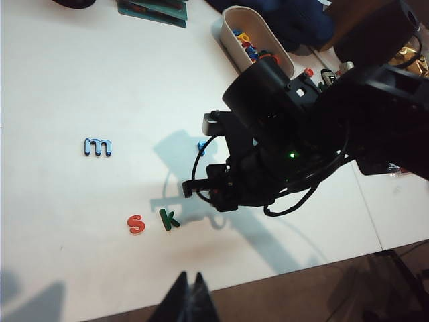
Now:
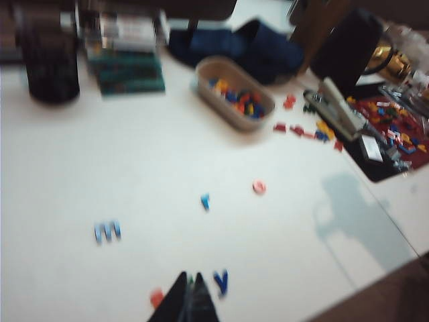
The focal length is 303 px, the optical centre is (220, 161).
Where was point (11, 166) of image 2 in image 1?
[10, 55]
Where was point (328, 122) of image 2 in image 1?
hidden
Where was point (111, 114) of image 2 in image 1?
[125, 32]
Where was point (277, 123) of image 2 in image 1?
hidden
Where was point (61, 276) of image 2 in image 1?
[42, 180]
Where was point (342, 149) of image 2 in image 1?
hidden
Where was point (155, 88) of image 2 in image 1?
[176, 19]
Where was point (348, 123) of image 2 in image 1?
hidden
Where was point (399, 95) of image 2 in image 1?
hidden
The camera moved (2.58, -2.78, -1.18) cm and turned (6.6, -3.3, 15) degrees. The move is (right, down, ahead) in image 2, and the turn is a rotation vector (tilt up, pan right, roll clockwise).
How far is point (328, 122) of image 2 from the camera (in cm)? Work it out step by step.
Same point in image 1: hidden, so can't triangulate
Estimated depth ≈ 75.5 cm
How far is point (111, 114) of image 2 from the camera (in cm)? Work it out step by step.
Same point in image 1: (125, 32)
Lens distortion: small
With the camera's turn undone = (125, 32) rotated by (-6.6, 3.3, -15) degrees = (123, 98)
Disparity in y = 98 - 114 = -16 px
Pixels from centre = 98 - 161 = -63 px
Depth = (focal length * move down - pixels from centre * move ahead) / disparity = (303 * (-2.78) - (-63) * (-1.18)) / (-16) = (-842.34 - 74.34) / (-16) = -916.68 / (-16) = 57.3 cm
